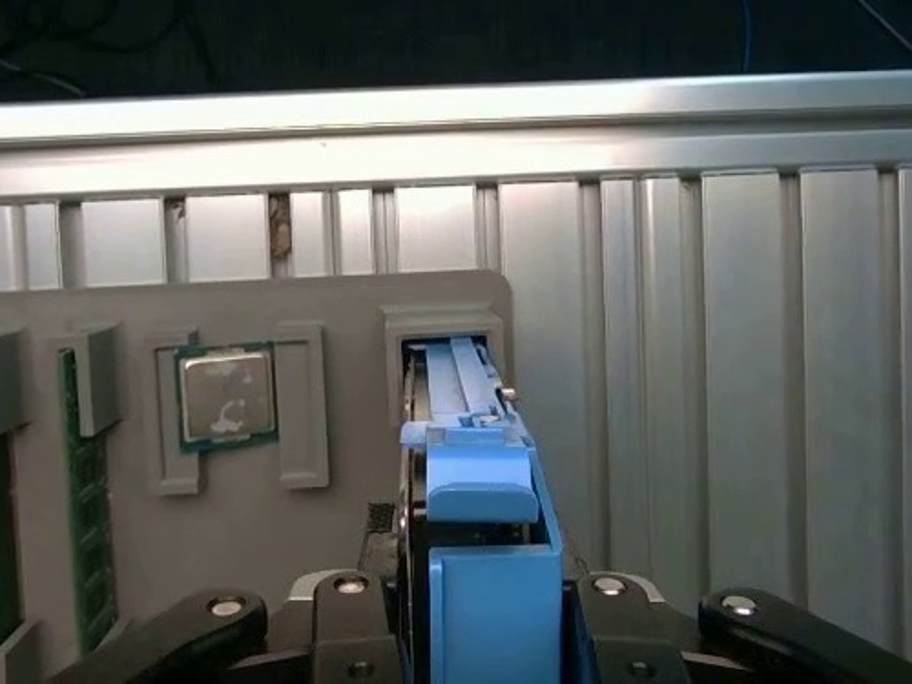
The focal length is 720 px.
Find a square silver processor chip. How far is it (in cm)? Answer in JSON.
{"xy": [223, 383], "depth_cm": 26.2}
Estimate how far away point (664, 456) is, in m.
0.29
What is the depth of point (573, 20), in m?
1.12
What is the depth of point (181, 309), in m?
0.27
